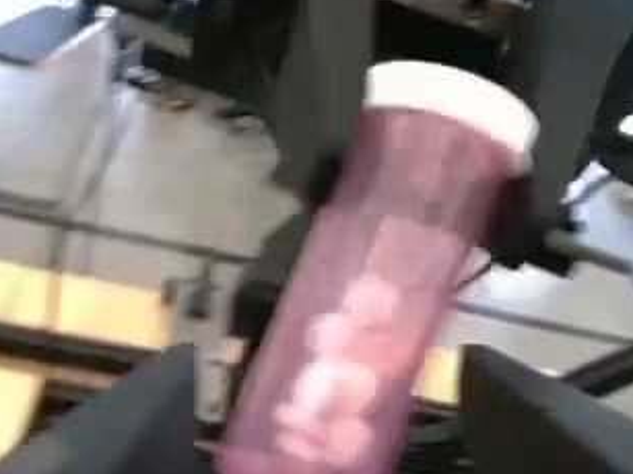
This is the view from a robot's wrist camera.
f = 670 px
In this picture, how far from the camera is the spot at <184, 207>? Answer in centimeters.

264.6

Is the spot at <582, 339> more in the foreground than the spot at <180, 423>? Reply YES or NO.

NO

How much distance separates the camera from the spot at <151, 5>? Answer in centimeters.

16.5

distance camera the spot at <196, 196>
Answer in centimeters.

277.0

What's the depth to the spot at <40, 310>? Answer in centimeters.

55.7

